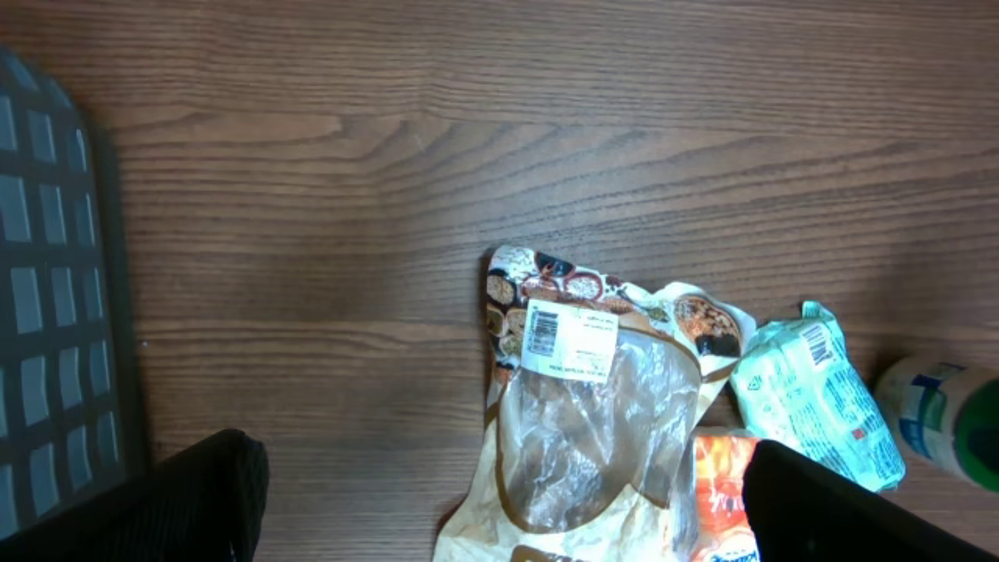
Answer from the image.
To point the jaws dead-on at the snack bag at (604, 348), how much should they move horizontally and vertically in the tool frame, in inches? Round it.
Right: 2 inches and down: 3 inches.
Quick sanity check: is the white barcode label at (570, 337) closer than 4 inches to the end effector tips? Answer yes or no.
No.
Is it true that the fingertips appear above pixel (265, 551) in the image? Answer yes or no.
Yes.
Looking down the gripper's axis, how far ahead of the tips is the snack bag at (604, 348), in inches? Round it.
6 inches.
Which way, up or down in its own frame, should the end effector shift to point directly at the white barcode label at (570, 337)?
Down.
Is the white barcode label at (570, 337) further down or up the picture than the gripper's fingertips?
Up.
